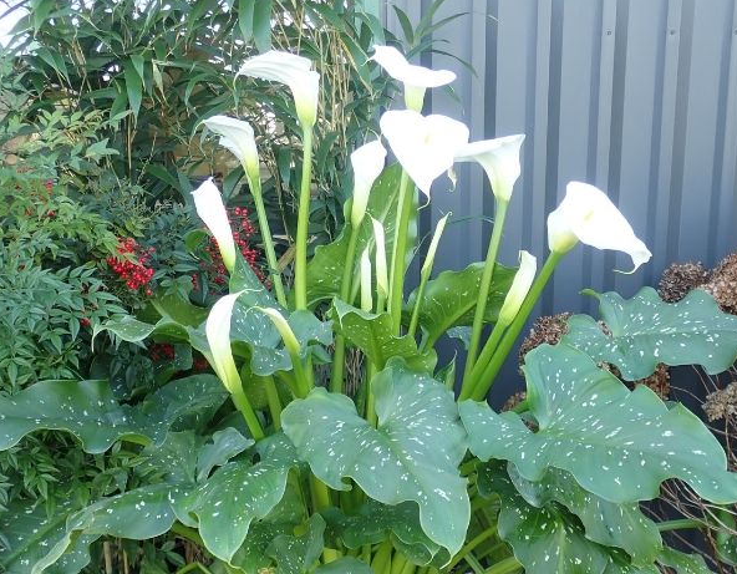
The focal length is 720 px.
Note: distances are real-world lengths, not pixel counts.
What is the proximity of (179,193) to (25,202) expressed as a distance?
561 millimetres

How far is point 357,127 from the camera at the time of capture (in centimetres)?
171

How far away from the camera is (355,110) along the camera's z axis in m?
1.74

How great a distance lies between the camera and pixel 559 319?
1700 millimetres

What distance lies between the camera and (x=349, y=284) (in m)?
1.45

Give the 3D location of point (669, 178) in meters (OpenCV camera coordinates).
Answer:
(0.80, -0.29, 1.90)

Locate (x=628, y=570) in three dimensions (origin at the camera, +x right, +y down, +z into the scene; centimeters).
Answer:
(42, 46, 115)

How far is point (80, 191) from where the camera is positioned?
1.49 m

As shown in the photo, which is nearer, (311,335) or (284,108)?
(311,335)

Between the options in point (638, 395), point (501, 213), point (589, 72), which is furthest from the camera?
point (589, 72)

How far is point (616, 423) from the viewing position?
42.1 inches

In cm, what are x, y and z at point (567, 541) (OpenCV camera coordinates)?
(32, 41, 115)

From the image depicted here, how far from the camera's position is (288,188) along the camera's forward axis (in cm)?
166

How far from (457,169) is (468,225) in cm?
15

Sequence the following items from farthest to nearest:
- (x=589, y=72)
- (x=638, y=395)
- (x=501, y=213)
(x=589, y=72) > (x=501, y=213) > (x=638, y=395)

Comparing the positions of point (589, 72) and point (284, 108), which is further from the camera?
point (589, 72)

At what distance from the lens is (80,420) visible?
1.22 metres

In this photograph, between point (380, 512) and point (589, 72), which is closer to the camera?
point (380, 512)

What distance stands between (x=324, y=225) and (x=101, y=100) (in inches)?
22.9

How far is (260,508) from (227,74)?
3.31ft

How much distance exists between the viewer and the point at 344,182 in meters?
1.69

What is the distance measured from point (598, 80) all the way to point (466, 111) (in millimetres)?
349

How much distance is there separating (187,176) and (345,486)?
3.20ft
